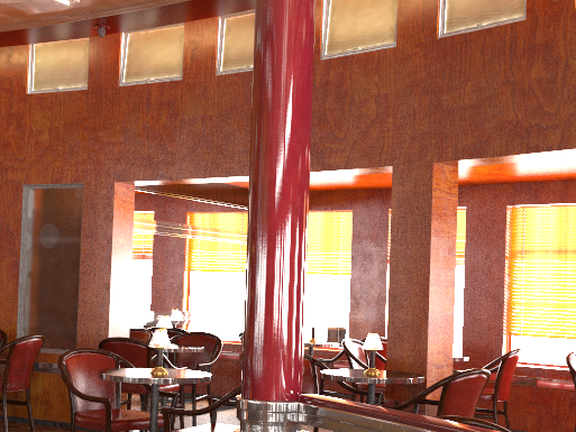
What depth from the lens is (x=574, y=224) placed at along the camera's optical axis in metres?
8.64

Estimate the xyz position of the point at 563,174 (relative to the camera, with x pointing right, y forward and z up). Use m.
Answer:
(2.26, 8.27, 0.34)

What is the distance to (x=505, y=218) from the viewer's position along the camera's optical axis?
29.7ft

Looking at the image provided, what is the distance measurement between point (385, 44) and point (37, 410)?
4.26 meters

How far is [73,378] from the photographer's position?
19.3 feet

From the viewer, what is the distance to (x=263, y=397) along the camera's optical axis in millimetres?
3230

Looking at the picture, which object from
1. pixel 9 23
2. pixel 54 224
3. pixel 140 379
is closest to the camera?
pixel 140 379

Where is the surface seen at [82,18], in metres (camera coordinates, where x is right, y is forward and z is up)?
(-1.52, 7.39, 1.46)

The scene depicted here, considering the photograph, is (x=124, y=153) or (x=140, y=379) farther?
(x=124, y=153)

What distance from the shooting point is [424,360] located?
20.5 feet

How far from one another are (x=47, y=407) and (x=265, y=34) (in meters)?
5.78

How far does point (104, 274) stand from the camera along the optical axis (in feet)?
26.6

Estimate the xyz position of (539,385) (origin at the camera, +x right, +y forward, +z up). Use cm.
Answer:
(220, 869, -148)

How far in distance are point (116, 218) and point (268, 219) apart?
507 centimetres

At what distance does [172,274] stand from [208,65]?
7.28 ft

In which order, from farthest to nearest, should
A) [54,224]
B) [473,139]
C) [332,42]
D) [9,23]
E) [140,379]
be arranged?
[54,224]
[9,23]
[332,42]
[473,139]
[140,379]

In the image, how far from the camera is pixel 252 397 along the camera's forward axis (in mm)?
3248

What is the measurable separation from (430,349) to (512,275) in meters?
3.05

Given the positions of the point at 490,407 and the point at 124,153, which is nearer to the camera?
the point at 124,153

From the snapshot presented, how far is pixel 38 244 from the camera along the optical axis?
8.54 metres

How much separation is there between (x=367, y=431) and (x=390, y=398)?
3555mm

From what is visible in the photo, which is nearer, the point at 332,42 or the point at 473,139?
the point at 473,139

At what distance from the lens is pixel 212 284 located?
31.7 ft
